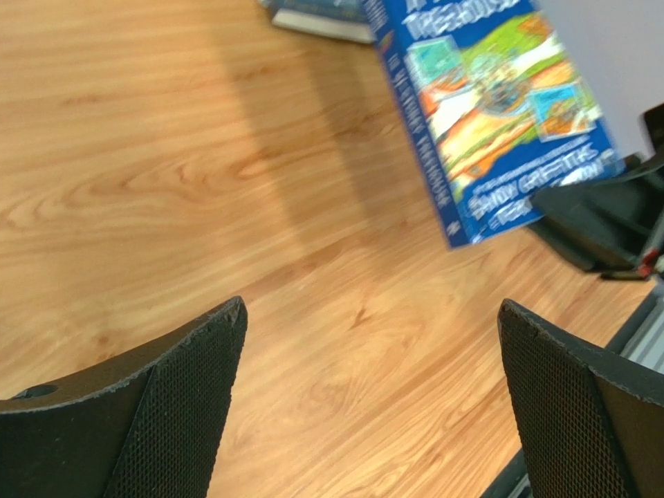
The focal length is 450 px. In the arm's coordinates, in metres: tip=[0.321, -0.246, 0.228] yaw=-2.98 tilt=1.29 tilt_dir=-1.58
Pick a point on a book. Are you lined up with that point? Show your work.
Book: pixel (497, 106)
Where the gripper would land, going straight down: (219, 369)
Offset right in the image ≈ 0.119 m
Offset up in the image ≈ 0.162 m
Image right, in the arm's axes = (cos(yaw), sin(yaw)) = (cos(-2.98), sin(-2.98)) = (-0.987, -0.161)
Image up, in the arm's axes = (-sin(yaw), cos(yaw)) = (0.161, -0.987)
Move = offset right · image right + offset up · image up = 0.119 · (-0.987, -0.161) + 0.162 · (0.161, -0.987) = (-0.091, -0.179) m
Target = tip + move = (0.321, -0.246) + (-0.091, -0.179) = (0.230, -0.425) m
Distance to move = √((-0.091)² + (-0.179)²) = 0.201 m
Lined up (within 0.02 m)? 0.201 ≥ 0.02, so no
